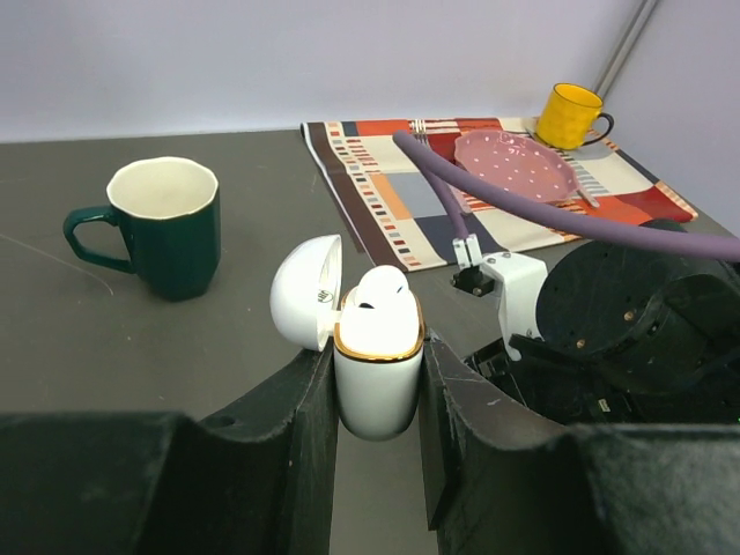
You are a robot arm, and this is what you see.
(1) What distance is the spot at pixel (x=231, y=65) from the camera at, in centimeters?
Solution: 60.9 cm
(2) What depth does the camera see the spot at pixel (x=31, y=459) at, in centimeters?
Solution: 3.2 cm
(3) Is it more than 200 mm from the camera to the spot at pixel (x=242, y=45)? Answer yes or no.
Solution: Yes
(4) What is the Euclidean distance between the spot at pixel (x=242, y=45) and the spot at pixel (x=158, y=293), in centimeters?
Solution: 37.5 cm
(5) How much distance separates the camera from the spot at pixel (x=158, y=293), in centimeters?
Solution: 41.1 cm
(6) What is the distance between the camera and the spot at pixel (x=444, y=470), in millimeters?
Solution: 76 mm
